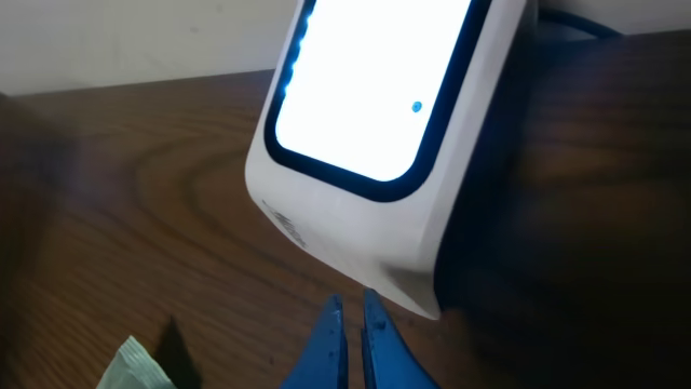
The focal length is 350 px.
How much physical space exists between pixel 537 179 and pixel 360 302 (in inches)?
3.75

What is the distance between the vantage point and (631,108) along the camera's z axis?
149 mm

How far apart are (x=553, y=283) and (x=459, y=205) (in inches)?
2.34

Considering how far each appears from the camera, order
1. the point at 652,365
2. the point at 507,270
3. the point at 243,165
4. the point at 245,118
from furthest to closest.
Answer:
the point at 245,118 > the point at 243,165 > the point at 507,270 > the point at 652,365

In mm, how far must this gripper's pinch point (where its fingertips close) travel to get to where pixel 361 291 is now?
69

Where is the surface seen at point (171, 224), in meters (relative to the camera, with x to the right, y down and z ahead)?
(-0.120, 0.022, 0.244)

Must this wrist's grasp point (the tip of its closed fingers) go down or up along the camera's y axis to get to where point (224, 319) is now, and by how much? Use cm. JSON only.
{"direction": "down", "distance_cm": 3.4}

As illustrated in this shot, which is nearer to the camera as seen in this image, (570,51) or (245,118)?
(570,51)

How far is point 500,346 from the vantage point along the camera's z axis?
0.131 meters

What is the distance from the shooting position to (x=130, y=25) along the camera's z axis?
28.3 cm

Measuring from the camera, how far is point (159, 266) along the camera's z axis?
230 millimetres

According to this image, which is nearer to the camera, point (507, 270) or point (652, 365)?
point (652, 365)

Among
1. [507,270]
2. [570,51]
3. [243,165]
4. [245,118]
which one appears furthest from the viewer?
[245,118]

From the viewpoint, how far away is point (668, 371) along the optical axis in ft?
0.359

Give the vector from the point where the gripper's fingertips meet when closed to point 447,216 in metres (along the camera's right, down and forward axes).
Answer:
(0.030, -0.028, 0.005)

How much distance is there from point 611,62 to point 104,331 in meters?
0.324

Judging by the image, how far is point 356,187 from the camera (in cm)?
11.3

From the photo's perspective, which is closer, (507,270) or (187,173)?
(507,270)

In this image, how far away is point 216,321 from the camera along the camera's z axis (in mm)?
191

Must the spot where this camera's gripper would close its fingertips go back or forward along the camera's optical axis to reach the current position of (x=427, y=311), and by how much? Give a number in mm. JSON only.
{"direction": "forward", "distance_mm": 42}

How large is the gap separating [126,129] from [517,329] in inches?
14.25

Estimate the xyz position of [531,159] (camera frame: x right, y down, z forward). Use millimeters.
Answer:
(85, -15, 157)

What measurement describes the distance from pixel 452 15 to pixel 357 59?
0.033 metres

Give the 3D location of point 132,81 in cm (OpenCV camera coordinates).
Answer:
(-22.8, -12.1, 37.7)

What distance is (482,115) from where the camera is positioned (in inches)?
3.95

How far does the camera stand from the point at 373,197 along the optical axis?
0.110m

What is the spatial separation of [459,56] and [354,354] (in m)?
0.086
